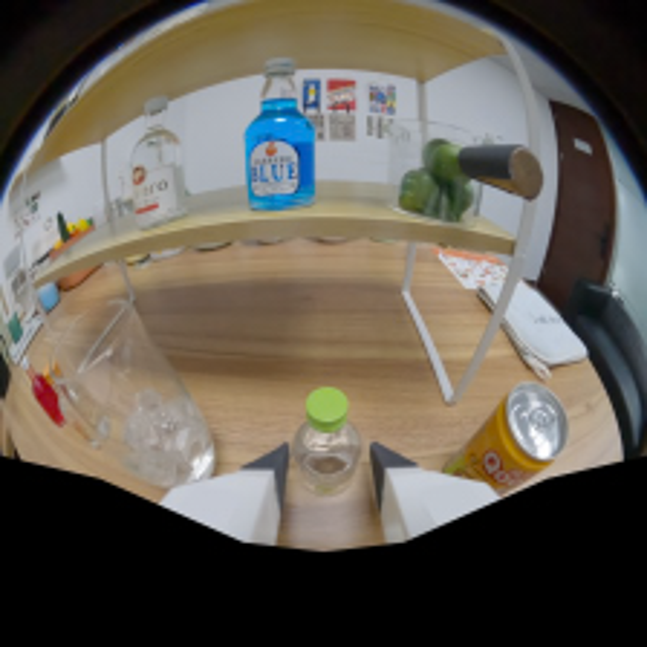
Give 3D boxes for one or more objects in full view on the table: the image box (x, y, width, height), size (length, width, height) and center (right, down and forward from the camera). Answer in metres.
small bottle with green cap: [292, 387, 69, 110]; [0.031, 0.029, 0.098]; [0.002, 0.078, 0.124] m

